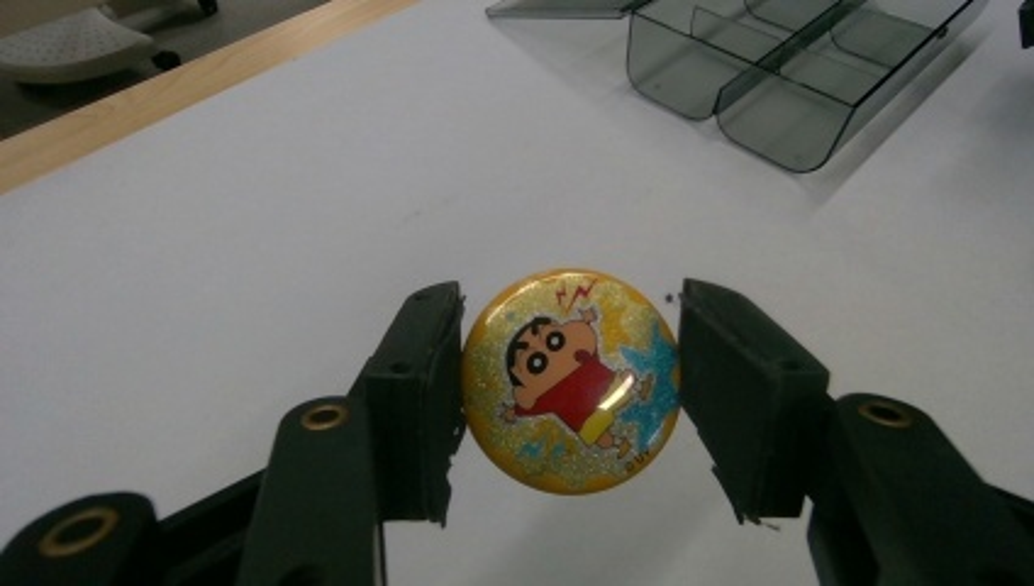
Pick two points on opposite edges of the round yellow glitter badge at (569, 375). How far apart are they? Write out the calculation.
True span ≈ 3.7 cm
Endpoints: (569, 272), (569, 491)
Span in pixels = 491 − 272 = 219 px
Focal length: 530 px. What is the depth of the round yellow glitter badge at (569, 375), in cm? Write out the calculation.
Depth = focal length × true span ÷ span in pixels = 530 × 3.7 ÷ 219 = 9.0 cm
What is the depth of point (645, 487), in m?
0.177
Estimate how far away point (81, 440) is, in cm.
19.7
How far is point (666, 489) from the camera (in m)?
0.176
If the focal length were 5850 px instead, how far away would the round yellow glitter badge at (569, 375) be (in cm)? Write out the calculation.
Depth = focal length × true span ÷ span in pixels = 5850 × 3.7 ÷ 219 = 98.8 cm
